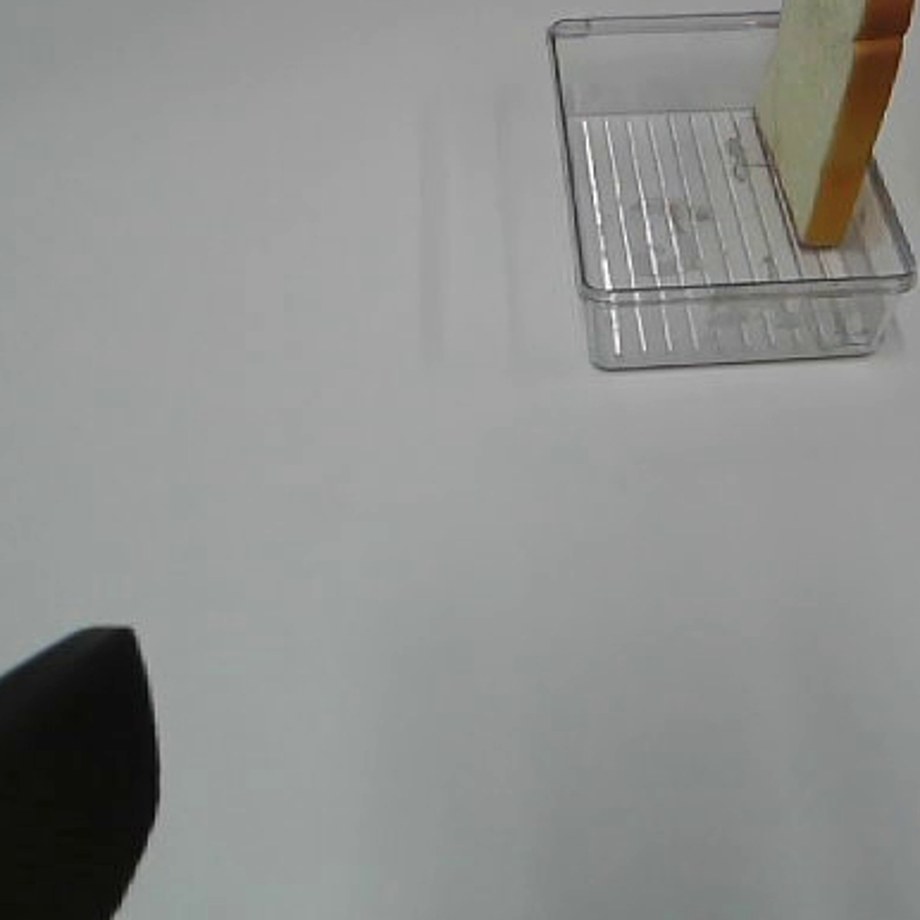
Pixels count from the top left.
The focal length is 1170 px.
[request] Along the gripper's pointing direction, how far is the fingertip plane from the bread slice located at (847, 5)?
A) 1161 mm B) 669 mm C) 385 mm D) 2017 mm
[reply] C
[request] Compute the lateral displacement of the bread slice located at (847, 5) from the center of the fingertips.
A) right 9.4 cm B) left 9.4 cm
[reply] A
